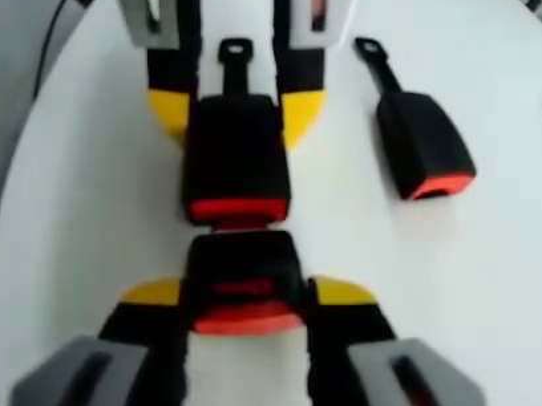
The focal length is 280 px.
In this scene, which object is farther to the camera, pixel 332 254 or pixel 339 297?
pixel 332 254

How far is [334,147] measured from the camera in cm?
17.3

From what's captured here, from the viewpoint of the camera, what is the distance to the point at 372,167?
170mm

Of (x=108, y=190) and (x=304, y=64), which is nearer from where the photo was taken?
(x=304, y=64)

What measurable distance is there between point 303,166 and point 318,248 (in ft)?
0.163

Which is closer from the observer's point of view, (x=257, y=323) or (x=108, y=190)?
(x=257, y=323)

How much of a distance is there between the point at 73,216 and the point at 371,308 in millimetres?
161

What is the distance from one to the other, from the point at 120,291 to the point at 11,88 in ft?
0.698

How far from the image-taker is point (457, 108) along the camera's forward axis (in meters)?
0.202

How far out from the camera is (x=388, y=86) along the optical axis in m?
0.191

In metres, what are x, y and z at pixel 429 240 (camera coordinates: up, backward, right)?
(-0.027, -0.154, 0.099)

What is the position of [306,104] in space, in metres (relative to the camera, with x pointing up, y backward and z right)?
(0.046, -0.125, 0.017)

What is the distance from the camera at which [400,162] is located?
0.155 m

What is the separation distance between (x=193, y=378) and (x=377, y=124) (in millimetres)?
192

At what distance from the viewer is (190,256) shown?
0.117 meters

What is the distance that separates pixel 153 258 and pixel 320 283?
3.36 inches

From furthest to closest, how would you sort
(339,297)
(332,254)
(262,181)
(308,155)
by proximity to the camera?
(308,155)
(332,254)
(262,181)
(339,297)

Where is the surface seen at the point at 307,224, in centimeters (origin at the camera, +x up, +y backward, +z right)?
(-1.2, -15.2, 2.0)

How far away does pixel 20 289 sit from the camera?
4.51 inches

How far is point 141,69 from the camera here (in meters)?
0.187

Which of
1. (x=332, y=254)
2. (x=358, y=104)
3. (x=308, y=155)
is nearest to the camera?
(x=332, y=254)

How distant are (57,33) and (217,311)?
317mm

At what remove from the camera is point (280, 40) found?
10.0 centimetres
